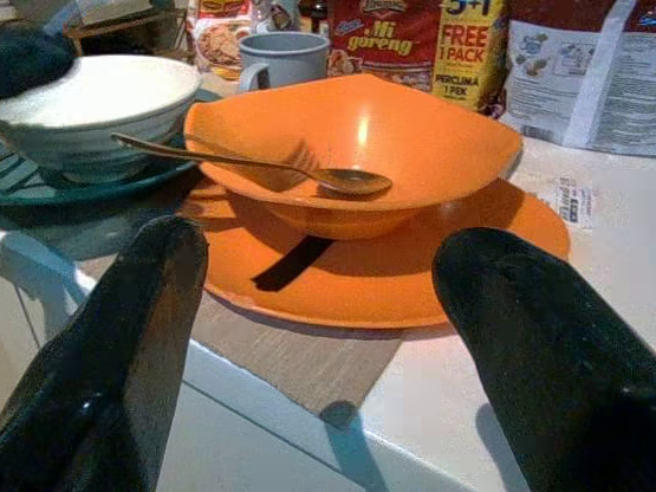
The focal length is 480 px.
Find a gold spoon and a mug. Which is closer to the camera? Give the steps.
Gold spoon: at (345, 181), depth ≈ 33.0 cm
Mug: at (287, 57), depth ≈ 39.9 cm
Comparison: 33.0 < 39.9
Closer to the camera: gold spoon
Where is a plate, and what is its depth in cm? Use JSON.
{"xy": [278, 272], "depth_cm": 26.2}
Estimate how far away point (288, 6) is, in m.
0.64
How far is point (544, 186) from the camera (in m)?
0.35
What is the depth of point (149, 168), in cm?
34.6
